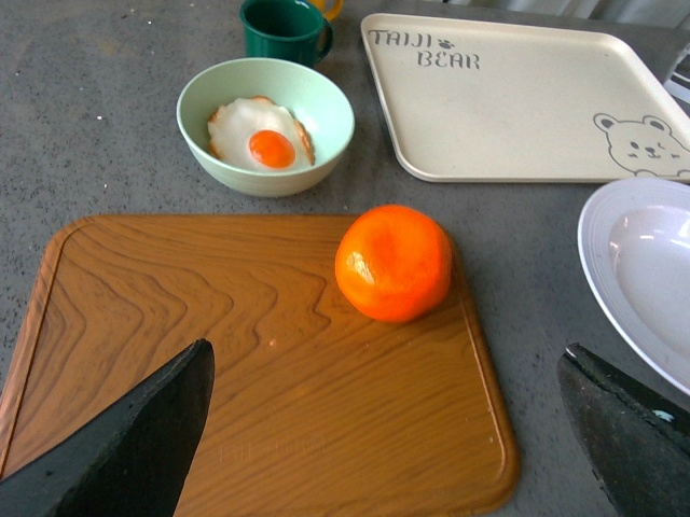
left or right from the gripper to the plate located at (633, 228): right
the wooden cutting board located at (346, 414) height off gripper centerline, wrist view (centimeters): down: 13
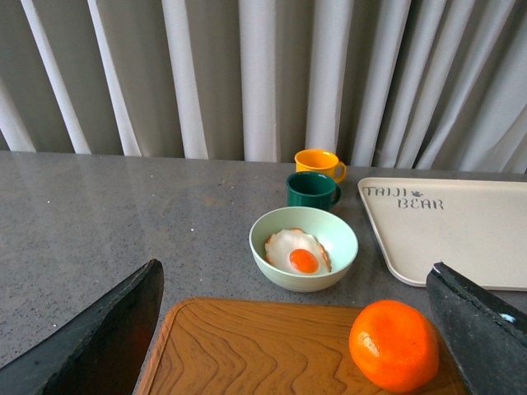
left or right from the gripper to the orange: right
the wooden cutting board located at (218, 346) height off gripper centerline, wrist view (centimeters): down: 21
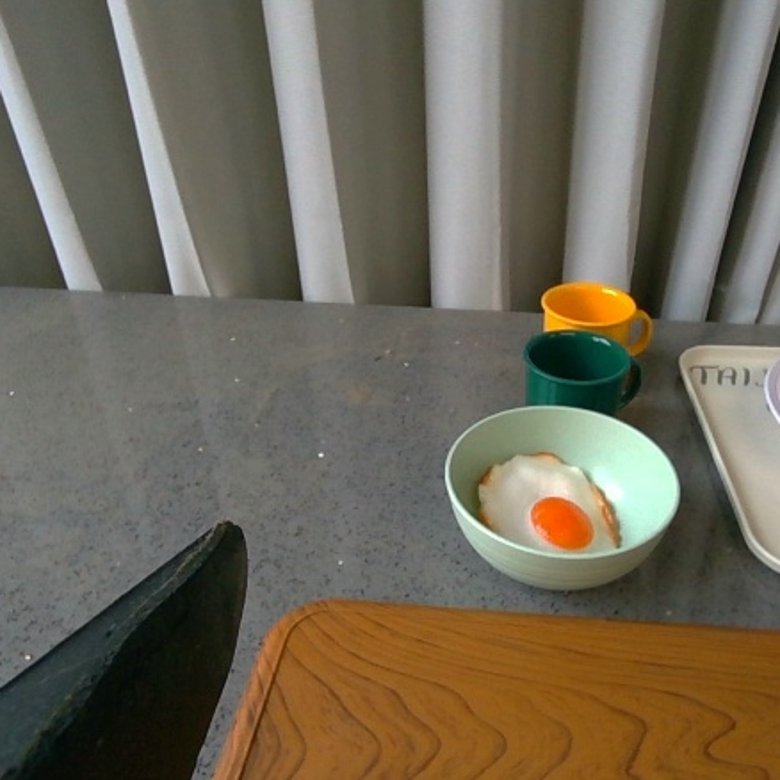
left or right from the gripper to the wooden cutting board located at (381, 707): left
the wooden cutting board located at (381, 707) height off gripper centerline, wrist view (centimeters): down: 21
